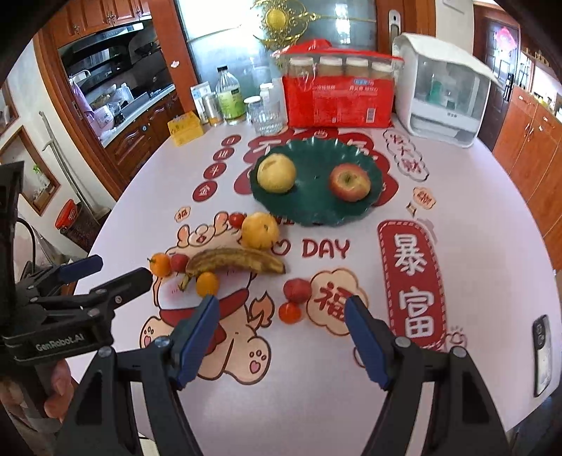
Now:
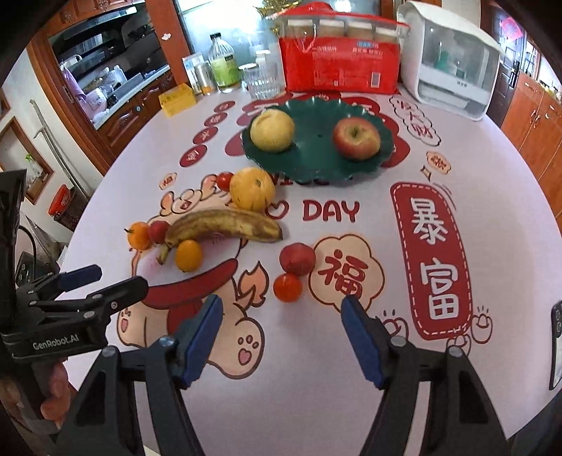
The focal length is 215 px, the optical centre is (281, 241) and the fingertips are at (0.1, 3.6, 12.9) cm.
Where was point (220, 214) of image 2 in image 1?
[234, 252]
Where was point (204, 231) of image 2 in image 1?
[220, 265]
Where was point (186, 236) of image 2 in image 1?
[205, 269]
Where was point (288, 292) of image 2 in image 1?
[289, 316]
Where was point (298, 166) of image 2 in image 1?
[299, 209]
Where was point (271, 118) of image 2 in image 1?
[275, 164]
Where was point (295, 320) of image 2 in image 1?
[296, 338]
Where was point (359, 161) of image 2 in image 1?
[351, 203]
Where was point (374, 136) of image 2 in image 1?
[364, 182]
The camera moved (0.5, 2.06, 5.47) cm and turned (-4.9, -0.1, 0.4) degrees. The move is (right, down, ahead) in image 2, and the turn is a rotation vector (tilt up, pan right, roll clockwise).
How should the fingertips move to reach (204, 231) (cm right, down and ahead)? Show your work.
In image 1: (220, 265)
Lens distortion: too large to triangulate
Estimated depth ≈ 23.2 cm
Right of the camera ≈ -8.8 cm
Down from the camera ≈ -1.1 cm
From the fingertips = (right, down, depth) - fingertips = (-8.8, -1.1, 23.2) - (0.1, 3.6, 12.9) = (-8.9, -4.7, 10.3) cm
Would closing now pinch that exact spot? no
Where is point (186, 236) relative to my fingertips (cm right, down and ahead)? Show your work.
In image 1: (205, 269)
Lens distortion: too large to triangulate
Estimated depth ≈ 23.3 cm
Right of the camera ≈ -11.1 cm
Down from the camera ≈ -0.6 cm
From the fingertips = (right, down, depth) - fingertips = (-11.1, -0.6, 23.3) - (0.1, 3.6, 12.9) = (-11.2, -4.2, 10.4) cm
Would closing now pinch that exact spot? no
